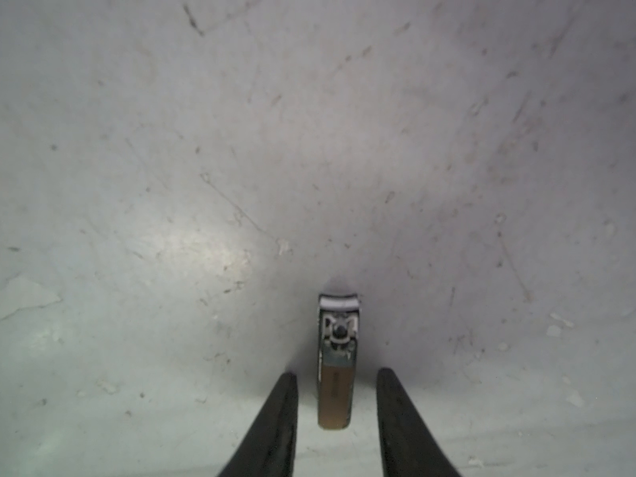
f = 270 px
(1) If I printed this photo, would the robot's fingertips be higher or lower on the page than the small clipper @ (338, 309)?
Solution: Lower
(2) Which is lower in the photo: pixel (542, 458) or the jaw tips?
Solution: Pixel (542, 458)
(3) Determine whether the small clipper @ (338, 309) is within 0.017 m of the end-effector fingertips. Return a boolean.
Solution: False
